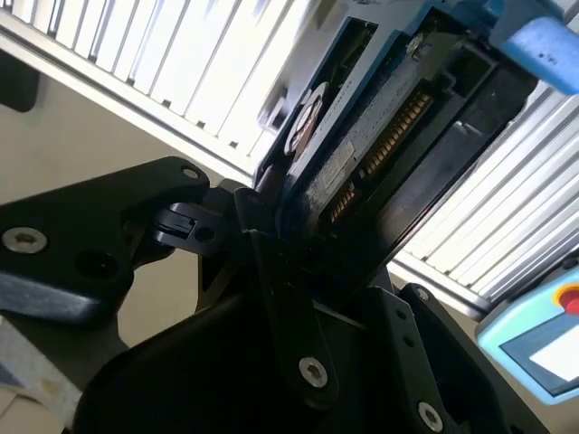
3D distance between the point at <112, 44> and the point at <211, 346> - 15 in.
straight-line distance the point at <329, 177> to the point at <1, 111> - 60 in.
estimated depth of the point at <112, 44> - 14 in.
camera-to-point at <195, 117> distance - 15 in.
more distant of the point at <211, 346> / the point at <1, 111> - The point at <1, 111>.
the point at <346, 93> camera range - 5 in.
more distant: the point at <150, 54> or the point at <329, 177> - The point at <150, 54>.
